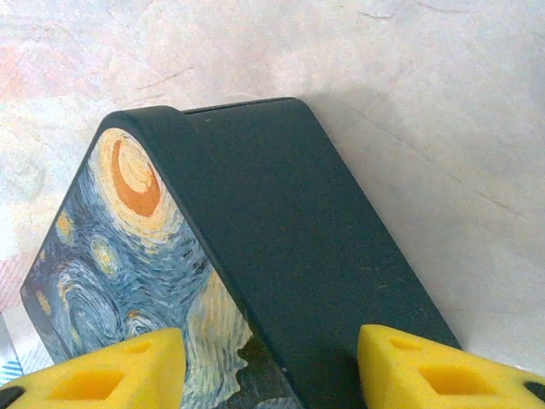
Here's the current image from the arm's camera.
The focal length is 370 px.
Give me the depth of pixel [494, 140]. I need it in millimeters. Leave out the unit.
113

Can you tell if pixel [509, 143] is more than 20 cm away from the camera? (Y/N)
N.

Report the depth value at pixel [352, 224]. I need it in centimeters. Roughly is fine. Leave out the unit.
12

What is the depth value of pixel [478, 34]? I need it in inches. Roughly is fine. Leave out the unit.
4

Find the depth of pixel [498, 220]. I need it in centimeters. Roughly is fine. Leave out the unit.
12

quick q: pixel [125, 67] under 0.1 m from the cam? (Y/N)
N.

